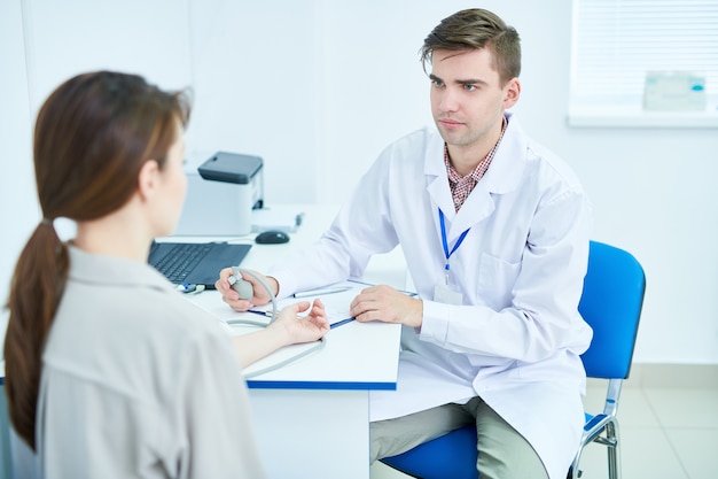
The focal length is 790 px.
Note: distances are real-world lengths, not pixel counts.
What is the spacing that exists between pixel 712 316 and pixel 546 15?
1310 mm

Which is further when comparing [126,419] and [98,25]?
[98,25]

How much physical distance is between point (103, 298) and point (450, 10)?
2196 millimetres

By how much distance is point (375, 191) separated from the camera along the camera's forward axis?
6.42 ft

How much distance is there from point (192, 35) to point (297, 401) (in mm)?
1725

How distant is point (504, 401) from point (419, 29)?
1668mm

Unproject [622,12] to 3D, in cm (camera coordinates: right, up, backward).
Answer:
(96, 82, -286)

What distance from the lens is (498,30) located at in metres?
1.76

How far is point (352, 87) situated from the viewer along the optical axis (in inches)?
116

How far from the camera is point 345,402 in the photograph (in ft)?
4.61

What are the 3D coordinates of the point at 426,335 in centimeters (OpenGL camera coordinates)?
(14, -20, -166)

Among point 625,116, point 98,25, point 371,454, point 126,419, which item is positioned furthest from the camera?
point 625,116

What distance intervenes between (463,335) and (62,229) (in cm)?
95

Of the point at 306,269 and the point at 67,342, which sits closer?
the point at 67,342

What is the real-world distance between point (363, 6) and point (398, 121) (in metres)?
0.44

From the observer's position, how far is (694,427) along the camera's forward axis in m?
2.74

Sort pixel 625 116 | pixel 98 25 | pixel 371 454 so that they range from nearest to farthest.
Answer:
1. pixel 371 454
2. pixel 98 25
3. pixel 625 116

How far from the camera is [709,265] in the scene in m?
2.98

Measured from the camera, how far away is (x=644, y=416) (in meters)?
2.83

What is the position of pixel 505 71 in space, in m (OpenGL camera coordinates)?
(0.33, 0.38, -1.79)

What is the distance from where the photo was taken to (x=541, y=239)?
1.69 metres

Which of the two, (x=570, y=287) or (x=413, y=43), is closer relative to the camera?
(x=570, y=287)

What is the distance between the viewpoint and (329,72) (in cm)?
296
